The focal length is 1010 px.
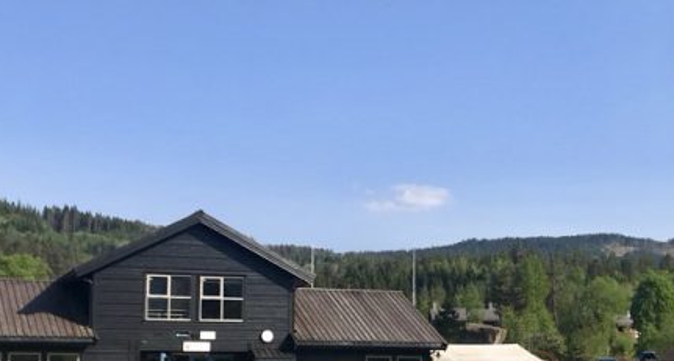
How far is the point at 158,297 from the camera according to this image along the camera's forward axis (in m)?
45.7

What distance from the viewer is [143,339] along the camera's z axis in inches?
1766

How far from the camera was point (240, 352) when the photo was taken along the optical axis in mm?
46000

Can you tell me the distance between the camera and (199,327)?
45.7 m

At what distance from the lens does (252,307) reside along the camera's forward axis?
4658 cm

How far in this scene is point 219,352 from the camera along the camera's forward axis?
46.0m

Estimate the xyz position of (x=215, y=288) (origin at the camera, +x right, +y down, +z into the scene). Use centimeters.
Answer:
(-560, 501, 4651)

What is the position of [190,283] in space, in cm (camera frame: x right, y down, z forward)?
(-670, 476, 4624)

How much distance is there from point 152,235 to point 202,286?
3273 millimetres

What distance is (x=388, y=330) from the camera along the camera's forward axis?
159ft

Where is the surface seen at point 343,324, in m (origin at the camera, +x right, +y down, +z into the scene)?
(0.30, 7.00, 48.54)

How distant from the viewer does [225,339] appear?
151ft

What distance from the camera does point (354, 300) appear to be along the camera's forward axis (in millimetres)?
51323
